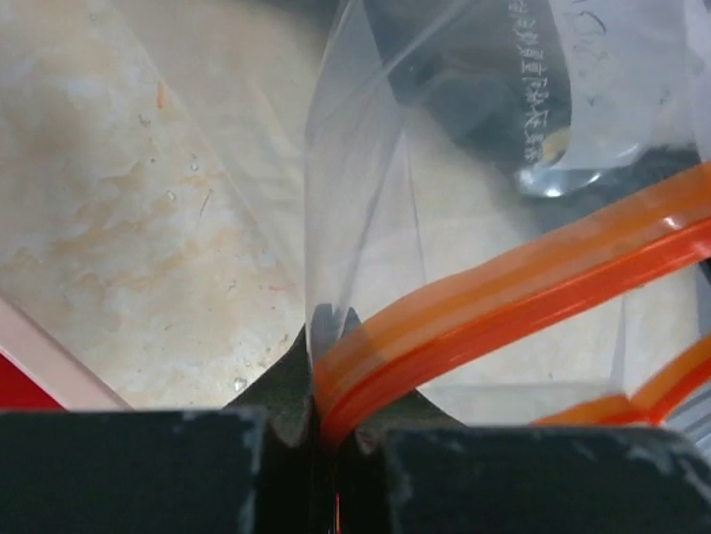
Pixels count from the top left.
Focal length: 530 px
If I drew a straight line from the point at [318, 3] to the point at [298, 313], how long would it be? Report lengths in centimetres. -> 20.1
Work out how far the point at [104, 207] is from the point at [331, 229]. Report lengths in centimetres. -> 14.6
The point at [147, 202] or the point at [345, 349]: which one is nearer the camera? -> point at [345, 349]
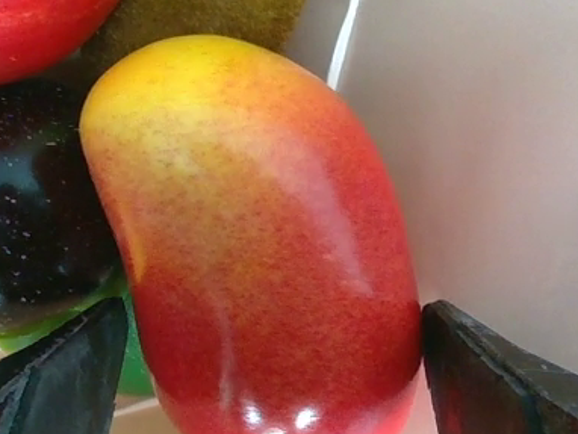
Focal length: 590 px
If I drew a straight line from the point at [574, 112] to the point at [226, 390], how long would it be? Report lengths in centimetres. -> 8.9
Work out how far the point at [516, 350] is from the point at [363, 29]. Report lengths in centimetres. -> 9.8
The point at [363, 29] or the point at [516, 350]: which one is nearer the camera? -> point at [516, 350]
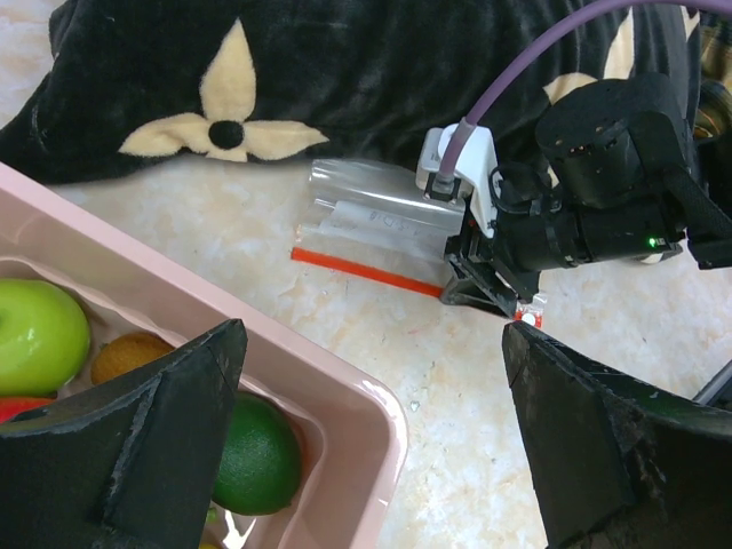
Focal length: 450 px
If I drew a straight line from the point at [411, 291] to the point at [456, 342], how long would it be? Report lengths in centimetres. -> 6.7
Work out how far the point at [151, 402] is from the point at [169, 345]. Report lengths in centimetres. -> 23.2
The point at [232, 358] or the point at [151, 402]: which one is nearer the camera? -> point at [151, 402]
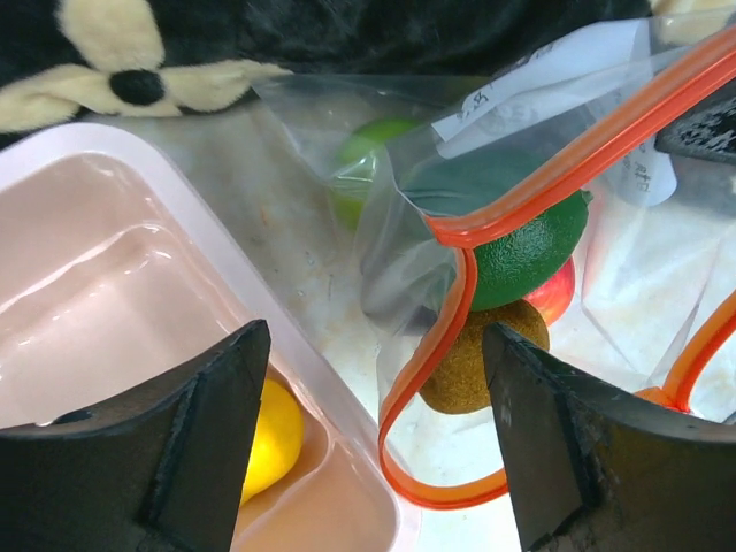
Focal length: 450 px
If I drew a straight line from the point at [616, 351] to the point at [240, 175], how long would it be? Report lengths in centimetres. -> 34.2
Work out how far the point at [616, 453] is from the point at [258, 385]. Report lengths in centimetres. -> 10.3
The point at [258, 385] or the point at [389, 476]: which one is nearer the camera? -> point at [258, 385]
